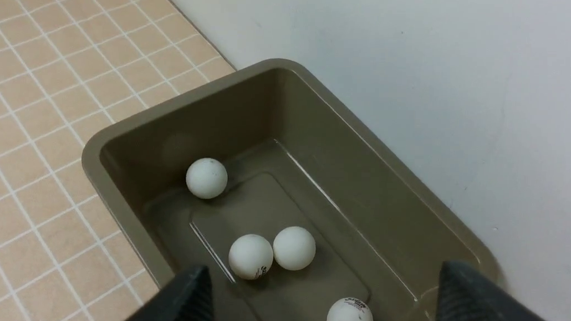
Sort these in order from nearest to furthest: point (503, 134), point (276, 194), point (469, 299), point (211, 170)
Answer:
point (469, 299) → point (503, 134) → point (211, 170) → point (276, 194)

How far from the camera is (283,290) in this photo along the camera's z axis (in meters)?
0.465

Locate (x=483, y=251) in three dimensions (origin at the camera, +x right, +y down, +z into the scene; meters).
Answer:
(0.164, 0.076, 0.409)

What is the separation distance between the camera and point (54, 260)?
0.456m

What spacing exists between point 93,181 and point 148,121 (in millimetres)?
79

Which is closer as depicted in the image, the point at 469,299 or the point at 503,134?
the point at 469,299

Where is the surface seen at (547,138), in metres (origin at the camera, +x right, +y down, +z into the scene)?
(0.175, -0.015, 0.330)

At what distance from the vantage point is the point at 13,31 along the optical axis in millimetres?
629

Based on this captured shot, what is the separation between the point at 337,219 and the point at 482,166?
177mm

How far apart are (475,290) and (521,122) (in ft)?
0.915

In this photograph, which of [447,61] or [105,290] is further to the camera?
[105,290]

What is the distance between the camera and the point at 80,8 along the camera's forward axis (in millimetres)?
674

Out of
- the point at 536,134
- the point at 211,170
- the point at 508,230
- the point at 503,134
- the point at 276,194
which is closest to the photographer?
the point at 536,134

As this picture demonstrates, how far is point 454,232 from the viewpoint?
41.7 centimetres

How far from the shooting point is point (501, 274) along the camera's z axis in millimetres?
418

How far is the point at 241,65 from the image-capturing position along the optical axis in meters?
0.637

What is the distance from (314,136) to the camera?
1.710ft

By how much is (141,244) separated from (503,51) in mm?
288

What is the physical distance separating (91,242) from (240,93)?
0.199 metres

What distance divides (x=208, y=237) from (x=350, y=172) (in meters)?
0.152

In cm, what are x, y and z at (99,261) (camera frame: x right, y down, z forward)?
(-16.7, 9.1, 46.1)

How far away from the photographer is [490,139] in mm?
369

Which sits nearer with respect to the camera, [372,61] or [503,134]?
[503,134]
